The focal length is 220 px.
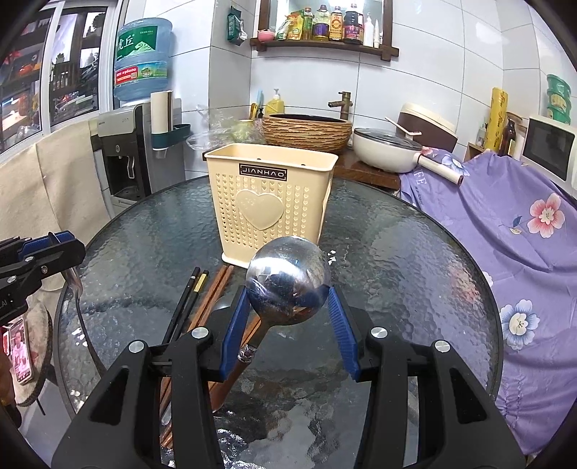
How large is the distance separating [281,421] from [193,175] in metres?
1.071

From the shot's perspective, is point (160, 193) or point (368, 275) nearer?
point (368, 275)

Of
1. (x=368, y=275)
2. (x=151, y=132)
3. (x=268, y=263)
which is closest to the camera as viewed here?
(x=268, y=263)

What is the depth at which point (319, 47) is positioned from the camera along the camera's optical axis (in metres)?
0.836

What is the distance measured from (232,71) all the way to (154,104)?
45.1 cm

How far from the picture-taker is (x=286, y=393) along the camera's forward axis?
16.7 centimetres

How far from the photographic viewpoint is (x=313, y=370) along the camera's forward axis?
0.189 m

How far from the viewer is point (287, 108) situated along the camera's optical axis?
108.8cm

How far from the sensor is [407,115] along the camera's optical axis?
2.544 ft

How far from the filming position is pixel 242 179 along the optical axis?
0.231 m

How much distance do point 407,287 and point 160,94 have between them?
918 millimetres

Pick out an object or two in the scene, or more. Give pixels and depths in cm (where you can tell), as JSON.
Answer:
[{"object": "purple flowered cloth", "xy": [512, 231]}, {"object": "phone", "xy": [20, 352]}, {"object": "wooden-handled spoon", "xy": [289, 281], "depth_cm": 11.4}]

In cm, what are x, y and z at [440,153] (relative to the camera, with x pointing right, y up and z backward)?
(58.4, 30.4, -66.4)

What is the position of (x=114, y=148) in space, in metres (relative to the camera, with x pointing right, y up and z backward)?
(-0.747, 0.363, -0.687)

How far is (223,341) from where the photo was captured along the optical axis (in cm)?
7.6

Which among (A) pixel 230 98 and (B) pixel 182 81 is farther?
(A) pixel 230 98

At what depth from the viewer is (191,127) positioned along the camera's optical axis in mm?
859

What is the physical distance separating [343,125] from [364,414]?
0.859 m
